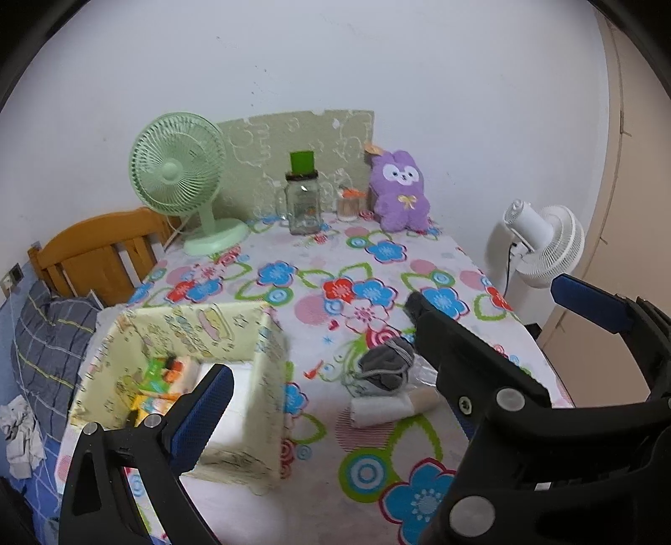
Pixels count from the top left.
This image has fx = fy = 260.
How far does the purple plush at (401, 193) lie from the point of view of this shot? Roughly is fine.

55 cm

How far apart are the white-and-beige rolled cloth at (390, 409) and the pale yellow fabric box at (197, 331) in real space, point to point? Roughly is fine.

22 cm

the depth at the white-and-beige rolled cloth at (390, 409)? Roughly is fine.

24 cm

How far is the surface at (237, 245) from where the picture was taken? Roughly is fine.

55 cm

Please determine how far apart the surface at (421, 217) and the purple plush at (401, 193) are. Roughly is fine.

7 cm

What's the range from the camera to the pale yellow fabric box at (197, 331)? Roughly is fine.

25 cm

hey which is further back, the surface at (173, 155) or the surface at (303, 191)

the surface at (303, 191)

